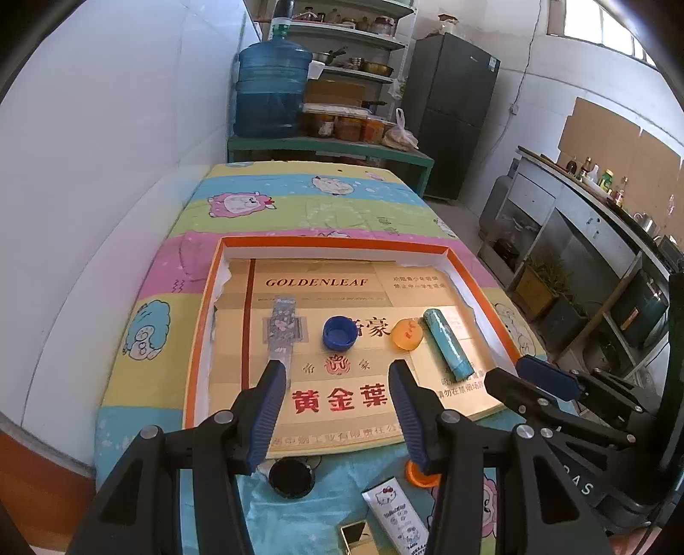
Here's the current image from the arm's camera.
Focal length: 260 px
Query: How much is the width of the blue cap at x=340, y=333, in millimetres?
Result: 32 mm.
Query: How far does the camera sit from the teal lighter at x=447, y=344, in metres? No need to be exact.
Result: 0.24 m.
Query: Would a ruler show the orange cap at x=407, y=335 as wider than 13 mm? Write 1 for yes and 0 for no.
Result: 1
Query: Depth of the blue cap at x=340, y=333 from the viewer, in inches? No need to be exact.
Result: 9 in.
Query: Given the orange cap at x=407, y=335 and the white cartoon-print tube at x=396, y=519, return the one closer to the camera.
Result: The white cartoon-print tube.
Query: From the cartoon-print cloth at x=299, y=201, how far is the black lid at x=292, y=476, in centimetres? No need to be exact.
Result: 42 cm.
